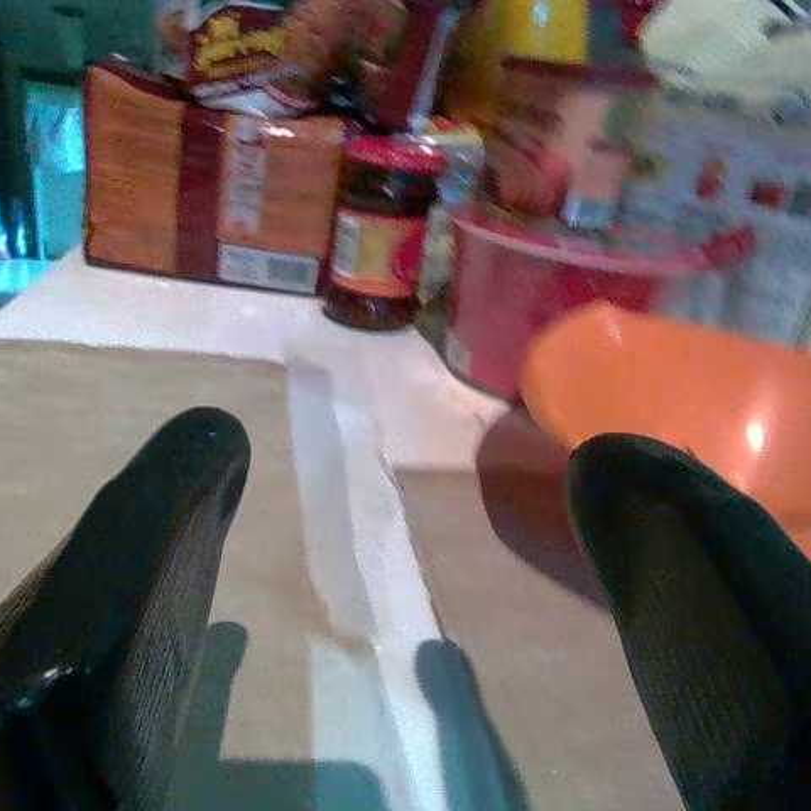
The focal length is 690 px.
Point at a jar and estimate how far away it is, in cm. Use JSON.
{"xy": [387, 176], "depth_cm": 37.8}
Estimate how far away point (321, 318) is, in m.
0.43
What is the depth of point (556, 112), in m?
0.34
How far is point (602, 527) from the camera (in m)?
0.10
